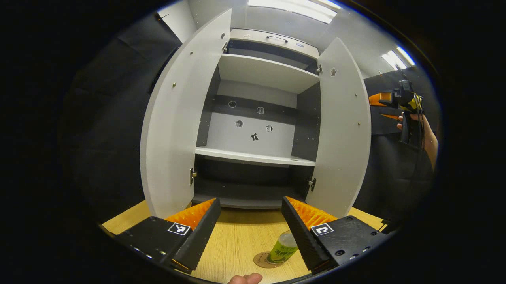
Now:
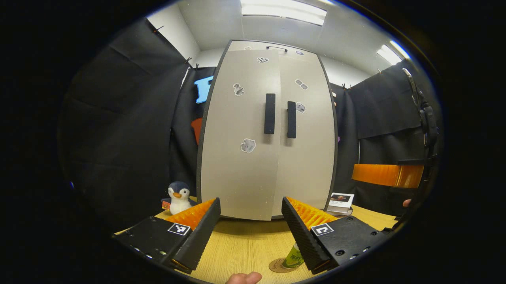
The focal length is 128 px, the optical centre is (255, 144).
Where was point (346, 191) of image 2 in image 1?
hidden
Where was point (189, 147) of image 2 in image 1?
hidden
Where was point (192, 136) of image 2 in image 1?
hidden
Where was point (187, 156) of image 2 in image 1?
hidden
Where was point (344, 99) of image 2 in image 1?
hidden
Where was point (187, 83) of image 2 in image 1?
hidden
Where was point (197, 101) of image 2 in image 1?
hidden
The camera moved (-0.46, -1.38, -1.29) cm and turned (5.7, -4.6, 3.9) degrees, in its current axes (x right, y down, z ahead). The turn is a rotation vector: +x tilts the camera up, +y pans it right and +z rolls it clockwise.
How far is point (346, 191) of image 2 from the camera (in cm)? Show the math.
Same point in image 1: hidden, so can't triangulate
Depth ≈ 100.6 cm
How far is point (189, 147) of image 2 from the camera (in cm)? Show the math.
Same point in image 1: hidden, so can't triangulate
Depth ≈ 101.0 cm
